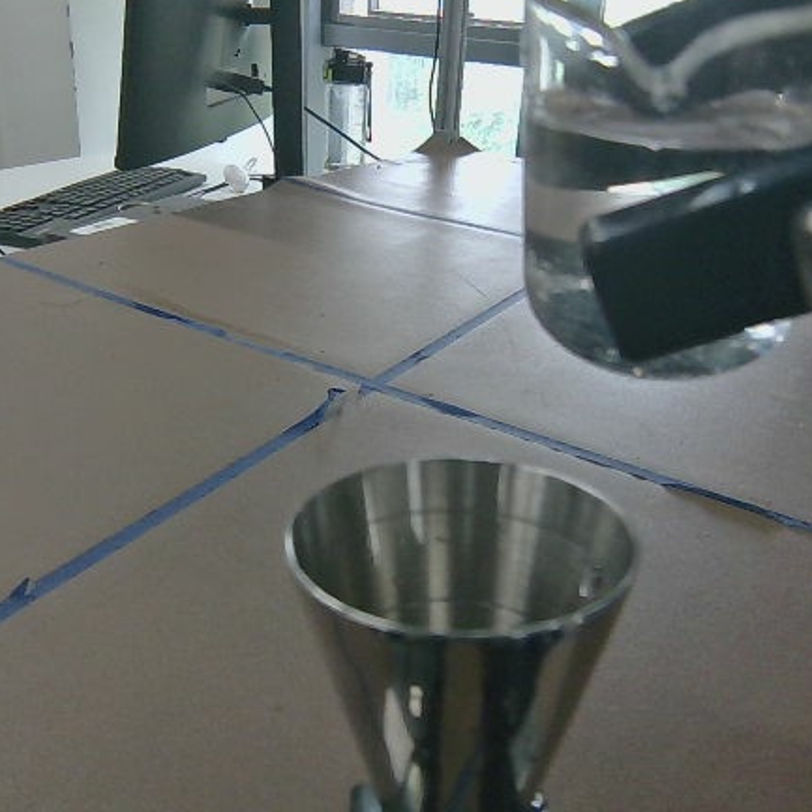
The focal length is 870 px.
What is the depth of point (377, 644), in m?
0.110
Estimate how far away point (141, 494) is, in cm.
44.1
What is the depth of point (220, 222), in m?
0.912
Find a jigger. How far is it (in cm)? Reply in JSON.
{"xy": [466, 586], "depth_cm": 14.5}
